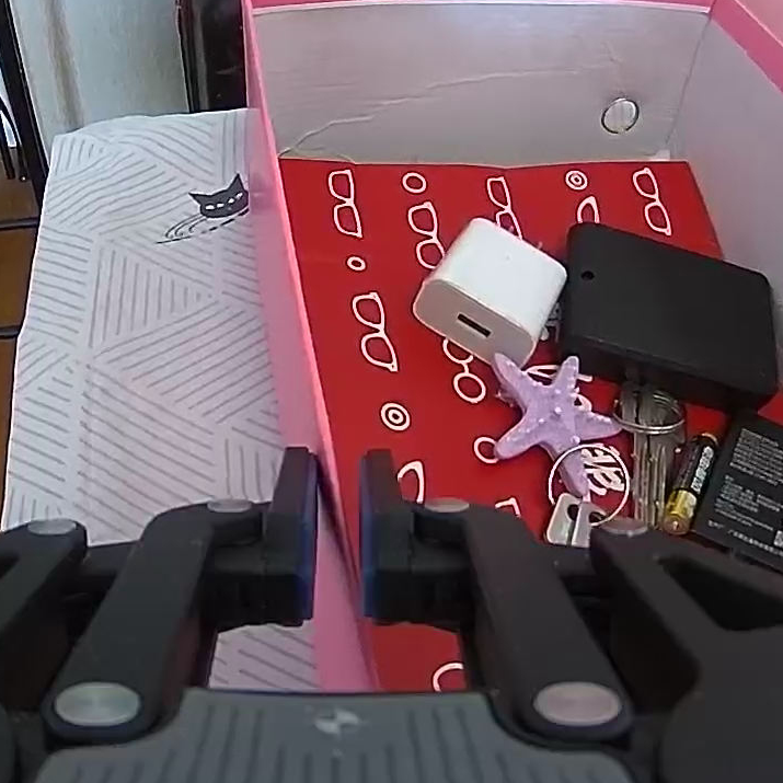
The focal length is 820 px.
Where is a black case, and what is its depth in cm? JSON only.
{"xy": [669, 314], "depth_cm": 28.5}
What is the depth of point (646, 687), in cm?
7.0
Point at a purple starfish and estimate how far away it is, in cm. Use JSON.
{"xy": [545, 416], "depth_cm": 25.7}
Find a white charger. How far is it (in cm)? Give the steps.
Pixel: (490, 292)
Opposite edges: (439, 262), (544, 325)
Apparent size = sqrt((544 - 439)**2 + (325 - 262)**2) = 122 px
Physical size ~ 4.1 cm
Distance = focal length * physical size / apparent size = 820 * 4.1 / 122 = 27.6 cm
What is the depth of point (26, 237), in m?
1.275
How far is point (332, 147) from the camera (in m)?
0.332
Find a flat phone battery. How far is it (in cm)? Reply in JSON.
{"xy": [767, 497], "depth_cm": 24.4}
